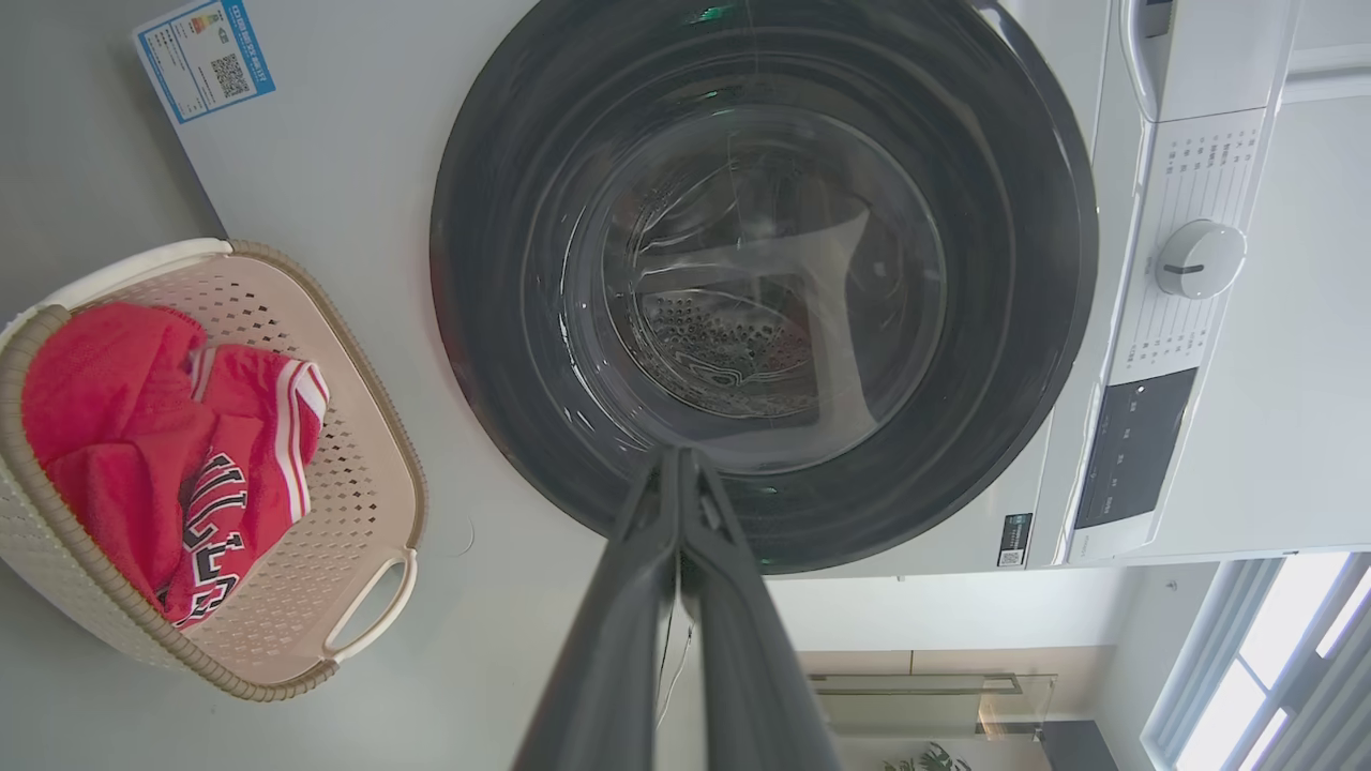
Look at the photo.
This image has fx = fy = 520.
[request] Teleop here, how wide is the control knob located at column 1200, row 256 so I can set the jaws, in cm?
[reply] 6 cm
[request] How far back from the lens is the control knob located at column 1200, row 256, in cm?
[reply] 34 cm
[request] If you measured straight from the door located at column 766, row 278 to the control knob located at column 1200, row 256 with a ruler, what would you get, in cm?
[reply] 30 cm
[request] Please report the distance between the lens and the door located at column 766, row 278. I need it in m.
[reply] 0.42 m
